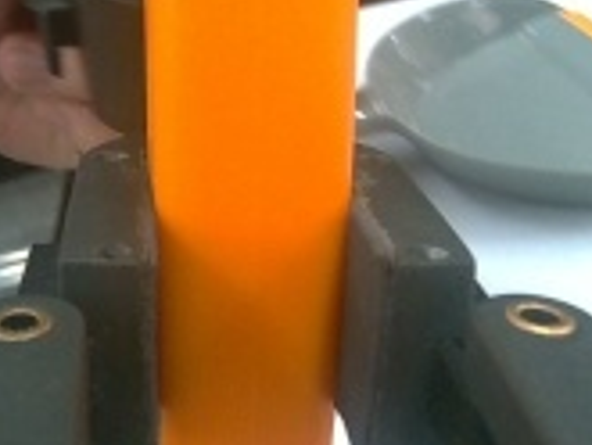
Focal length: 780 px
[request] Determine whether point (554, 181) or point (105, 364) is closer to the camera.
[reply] point (105, 364)
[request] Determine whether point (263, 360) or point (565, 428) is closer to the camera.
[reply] point (565, 428)
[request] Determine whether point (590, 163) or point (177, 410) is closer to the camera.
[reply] point (177, 410)
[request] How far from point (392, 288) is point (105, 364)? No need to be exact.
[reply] about 0.03 m
